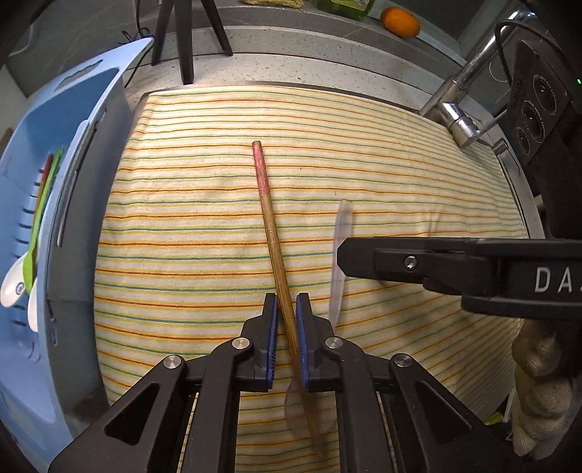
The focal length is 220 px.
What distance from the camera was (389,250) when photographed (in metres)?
0.088

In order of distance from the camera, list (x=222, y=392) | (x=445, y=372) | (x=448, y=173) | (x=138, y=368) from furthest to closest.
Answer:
(x=448, y=173), (x=445, y=372), (x=138, y=368), (x=222, y=392)

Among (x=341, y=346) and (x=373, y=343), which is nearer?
(x=341, y=346)

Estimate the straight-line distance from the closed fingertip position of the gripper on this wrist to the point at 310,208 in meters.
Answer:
0.061

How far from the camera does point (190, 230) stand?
128 mm

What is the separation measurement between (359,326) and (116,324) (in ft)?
0.505

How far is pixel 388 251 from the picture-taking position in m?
0.088

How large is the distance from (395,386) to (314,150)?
0.159 meters

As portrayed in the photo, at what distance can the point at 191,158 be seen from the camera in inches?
5.56

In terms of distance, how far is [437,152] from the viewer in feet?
0.643

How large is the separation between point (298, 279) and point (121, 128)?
0.186 meters

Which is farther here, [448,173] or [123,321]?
[448,173]

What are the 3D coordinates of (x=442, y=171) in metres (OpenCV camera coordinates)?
(0.167, -0.075, 0.188)

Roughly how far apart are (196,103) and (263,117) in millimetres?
62

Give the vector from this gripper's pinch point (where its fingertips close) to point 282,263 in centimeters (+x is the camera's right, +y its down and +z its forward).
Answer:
(-0.2, -2.2, -0.2)

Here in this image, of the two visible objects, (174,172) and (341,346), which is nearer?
(341,346)

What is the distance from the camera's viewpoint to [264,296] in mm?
125

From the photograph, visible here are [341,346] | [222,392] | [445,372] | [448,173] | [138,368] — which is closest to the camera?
[222,392]

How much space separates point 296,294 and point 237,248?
0.044 meters

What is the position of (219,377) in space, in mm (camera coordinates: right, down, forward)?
(-21, 43, 59)

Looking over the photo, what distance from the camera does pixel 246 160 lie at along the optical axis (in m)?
0.149

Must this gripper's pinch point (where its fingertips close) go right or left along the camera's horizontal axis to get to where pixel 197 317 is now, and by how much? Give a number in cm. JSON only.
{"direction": "left", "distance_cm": 5.0}

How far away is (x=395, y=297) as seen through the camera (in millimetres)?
139

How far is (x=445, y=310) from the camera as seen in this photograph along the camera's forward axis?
0.464ft

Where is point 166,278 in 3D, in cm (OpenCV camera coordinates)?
(-7.1, 2.2, 11.7)

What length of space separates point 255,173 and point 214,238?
0.052 metres

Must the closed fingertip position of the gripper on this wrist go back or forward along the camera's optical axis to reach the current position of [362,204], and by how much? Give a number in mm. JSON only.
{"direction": "forward", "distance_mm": 25}
